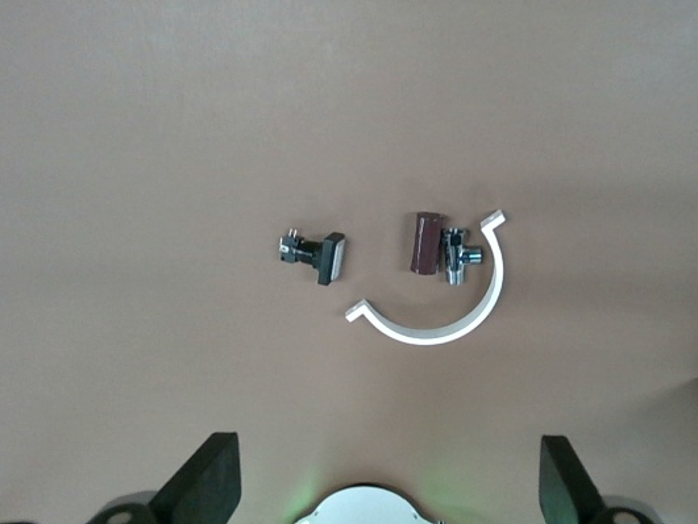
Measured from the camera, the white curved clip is 56.1 centimeters away.
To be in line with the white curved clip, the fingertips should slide 3.6 centimeters to the right.
